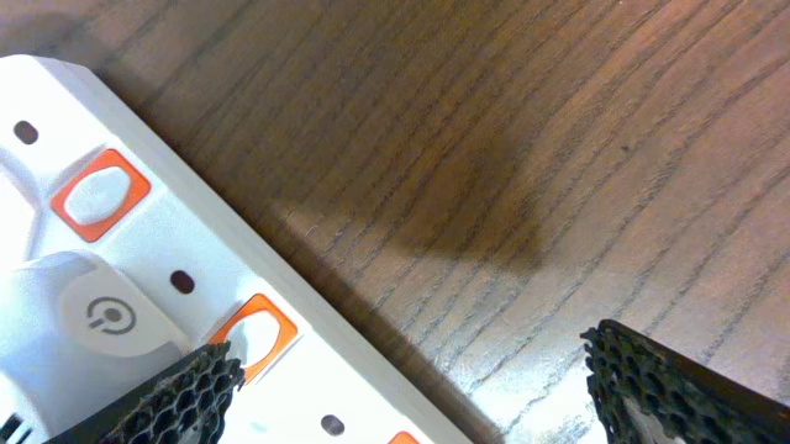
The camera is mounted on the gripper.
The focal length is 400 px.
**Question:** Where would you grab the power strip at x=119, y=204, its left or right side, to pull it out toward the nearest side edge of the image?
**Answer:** Left

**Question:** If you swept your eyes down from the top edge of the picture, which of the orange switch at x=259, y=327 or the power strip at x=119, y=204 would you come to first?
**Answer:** The power strip

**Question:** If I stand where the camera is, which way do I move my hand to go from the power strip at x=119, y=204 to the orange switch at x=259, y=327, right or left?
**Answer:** Right

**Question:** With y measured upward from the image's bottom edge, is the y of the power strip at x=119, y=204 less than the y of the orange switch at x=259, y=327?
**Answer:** No

